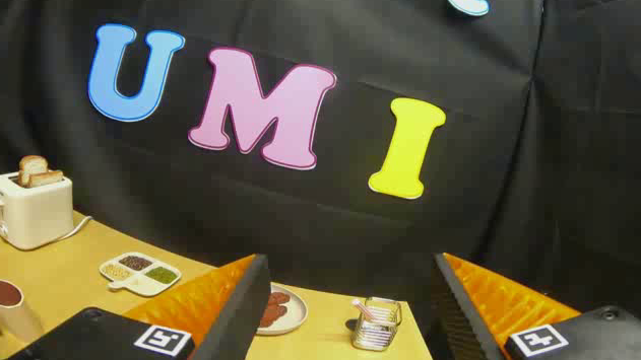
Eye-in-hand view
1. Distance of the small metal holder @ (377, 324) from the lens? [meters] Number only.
0.562
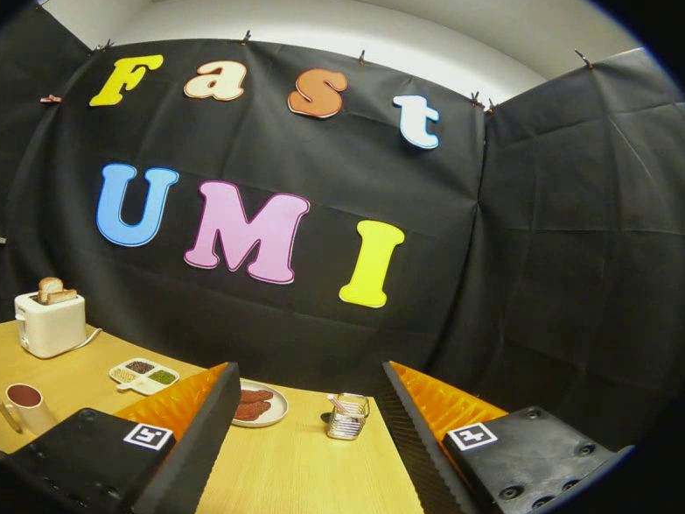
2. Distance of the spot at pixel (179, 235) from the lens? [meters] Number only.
0.798
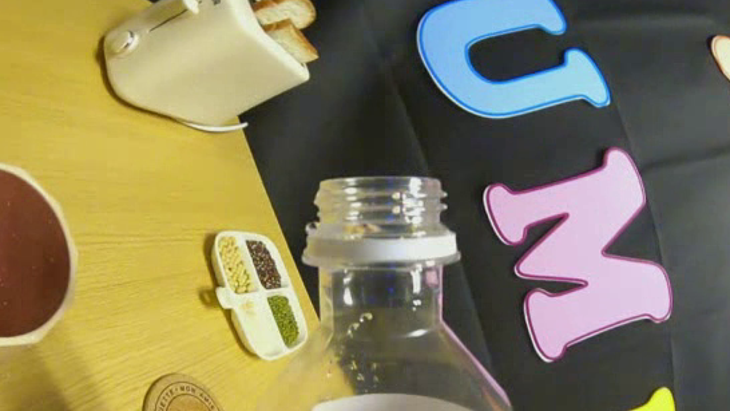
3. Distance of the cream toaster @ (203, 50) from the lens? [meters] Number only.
0.409
